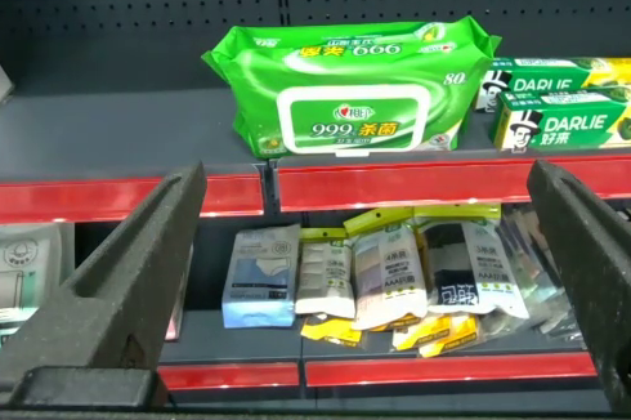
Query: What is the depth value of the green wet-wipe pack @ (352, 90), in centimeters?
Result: 30.8
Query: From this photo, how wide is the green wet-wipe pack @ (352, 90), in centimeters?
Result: 10.4
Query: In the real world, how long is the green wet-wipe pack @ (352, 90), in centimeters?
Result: 18.3
